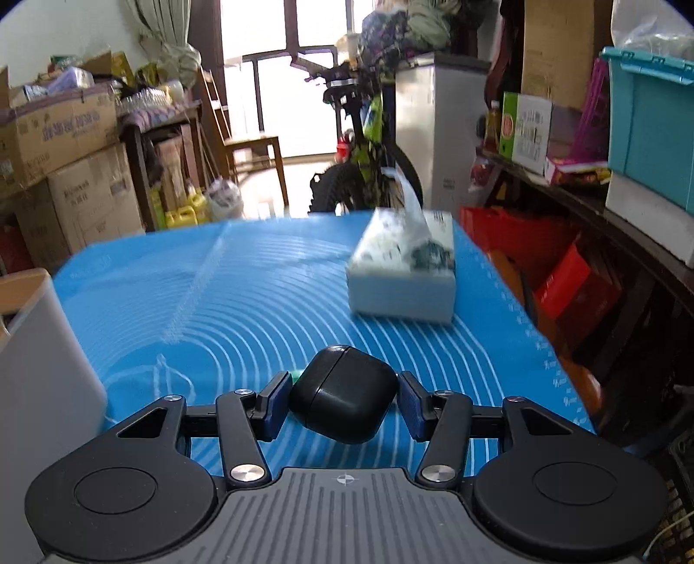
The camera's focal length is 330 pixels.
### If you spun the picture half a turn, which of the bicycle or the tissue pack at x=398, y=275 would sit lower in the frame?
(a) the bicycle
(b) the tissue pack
(a) the bicycle

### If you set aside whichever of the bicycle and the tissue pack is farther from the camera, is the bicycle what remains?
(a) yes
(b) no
(b) no

